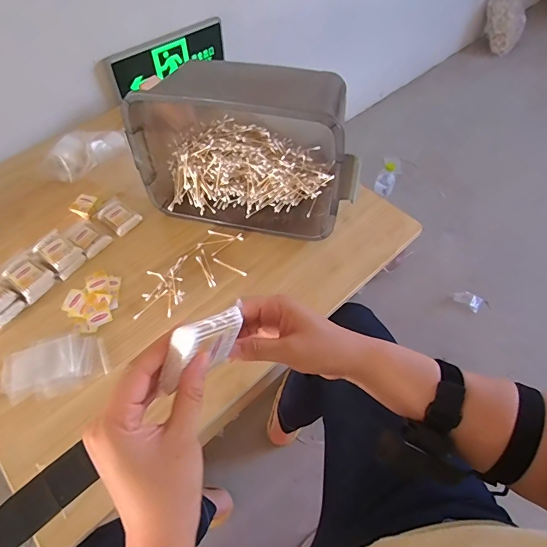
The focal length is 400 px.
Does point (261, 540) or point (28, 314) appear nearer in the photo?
point (28, 314)

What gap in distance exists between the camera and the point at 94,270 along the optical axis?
28.87 inches

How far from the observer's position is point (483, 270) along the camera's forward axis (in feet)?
4.805

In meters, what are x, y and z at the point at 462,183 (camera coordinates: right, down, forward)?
(0.717, -0.343, 1.512)

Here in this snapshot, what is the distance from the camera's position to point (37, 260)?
715 mm

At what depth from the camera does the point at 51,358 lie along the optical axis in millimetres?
639

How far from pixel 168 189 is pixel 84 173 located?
205 mm

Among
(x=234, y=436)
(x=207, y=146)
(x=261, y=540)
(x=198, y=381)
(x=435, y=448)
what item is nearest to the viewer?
(x=198, y=381)

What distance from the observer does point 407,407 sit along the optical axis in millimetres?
359

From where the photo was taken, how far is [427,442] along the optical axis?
346mm

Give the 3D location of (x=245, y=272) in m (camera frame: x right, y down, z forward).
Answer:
(-0.052, -0.002, 0.726)

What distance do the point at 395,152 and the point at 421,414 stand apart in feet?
5.240

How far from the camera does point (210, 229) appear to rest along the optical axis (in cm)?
77.5

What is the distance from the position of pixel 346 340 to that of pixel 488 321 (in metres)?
1.115

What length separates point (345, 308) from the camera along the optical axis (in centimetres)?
73.5

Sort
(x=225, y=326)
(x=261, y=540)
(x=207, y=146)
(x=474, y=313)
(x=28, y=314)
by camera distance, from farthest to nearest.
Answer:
(x=474, y=313)
(x=261, y=540)
(x=207, y=146)
(x=28, y=314)
(x=225, y=326)

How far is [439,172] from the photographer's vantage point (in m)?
1.530

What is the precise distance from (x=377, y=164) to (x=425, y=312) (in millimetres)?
815

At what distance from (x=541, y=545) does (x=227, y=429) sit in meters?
0.927

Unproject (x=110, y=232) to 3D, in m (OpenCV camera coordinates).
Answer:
(-0.316, -0.079, 0.770)

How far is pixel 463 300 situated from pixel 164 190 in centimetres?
100.6

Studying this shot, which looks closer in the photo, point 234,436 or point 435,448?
point 435,448

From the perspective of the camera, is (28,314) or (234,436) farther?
(234,436)
